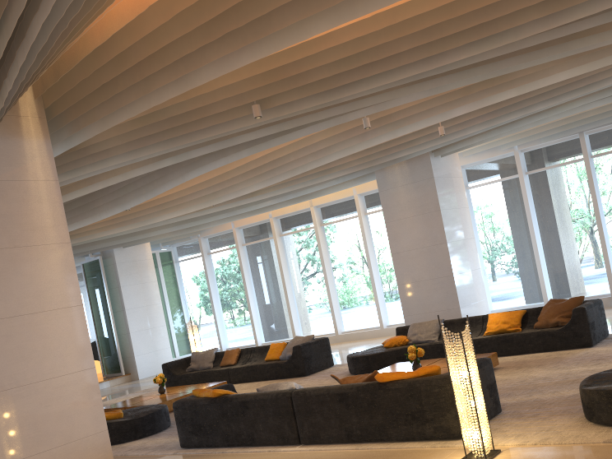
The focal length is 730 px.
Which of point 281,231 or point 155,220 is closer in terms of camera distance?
point 155,220

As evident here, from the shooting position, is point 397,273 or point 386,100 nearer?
point 386,100

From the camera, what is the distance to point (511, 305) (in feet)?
51.3

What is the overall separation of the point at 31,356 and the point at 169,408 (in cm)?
530

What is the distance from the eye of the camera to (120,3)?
591cm

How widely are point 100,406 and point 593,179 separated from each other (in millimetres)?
10811

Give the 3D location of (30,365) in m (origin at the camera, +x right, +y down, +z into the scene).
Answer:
(-2.50, 1.24, 6.70)

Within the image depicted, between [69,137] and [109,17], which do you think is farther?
[69,137]

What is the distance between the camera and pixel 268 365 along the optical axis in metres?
13.3

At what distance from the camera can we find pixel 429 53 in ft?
23.4

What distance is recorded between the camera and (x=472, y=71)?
26.1 feet

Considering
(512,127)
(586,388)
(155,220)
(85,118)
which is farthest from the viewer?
(155,220)

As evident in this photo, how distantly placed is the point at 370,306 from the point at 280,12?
506 inches

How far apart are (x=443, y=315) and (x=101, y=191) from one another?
656 centimetres

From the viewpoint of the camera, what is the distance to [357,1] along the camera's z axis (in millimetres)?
5459

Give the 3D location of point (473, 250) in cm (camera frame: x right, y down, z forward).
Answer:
(333, 42, 1439)

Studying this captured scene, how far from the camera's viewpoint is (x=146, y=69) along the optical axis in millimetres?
6416

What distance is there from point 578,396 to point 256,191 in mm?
9084

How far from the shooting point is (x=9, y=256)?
22.2 feet

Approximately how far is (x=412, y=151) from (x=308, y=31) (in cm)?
720

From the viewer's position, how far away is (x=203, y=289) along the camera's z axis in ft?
70.0

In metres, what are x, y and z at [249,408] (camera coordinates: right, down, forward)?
(-0.61, 1.93, 7.83)

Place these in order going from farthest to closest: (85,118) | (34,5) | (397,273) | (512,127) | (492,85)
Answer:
1. (397,273)
2. (512,127)
3. (492,85)
4. (85,118)
5. (34,5)
